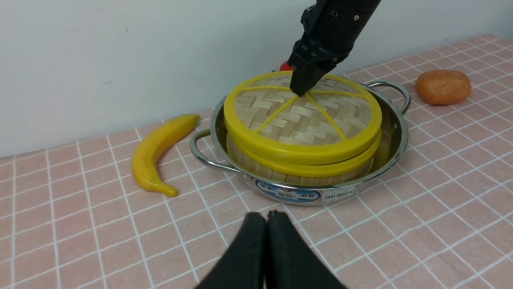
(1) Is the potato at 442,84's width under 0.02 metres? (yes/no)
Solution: No.
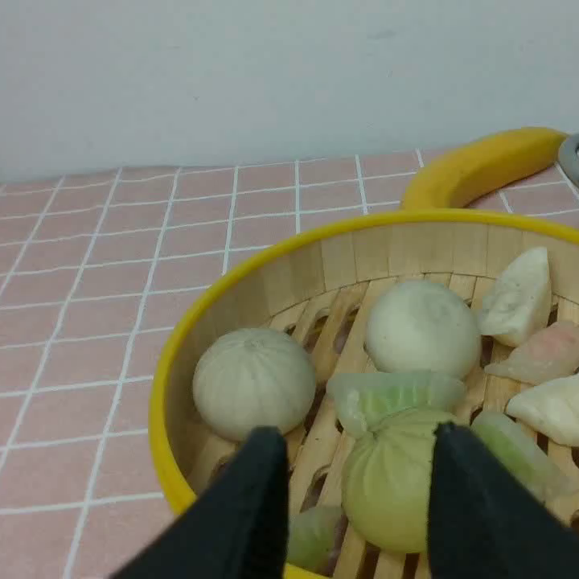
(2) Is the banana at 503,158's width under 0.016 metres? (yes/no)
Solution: No.
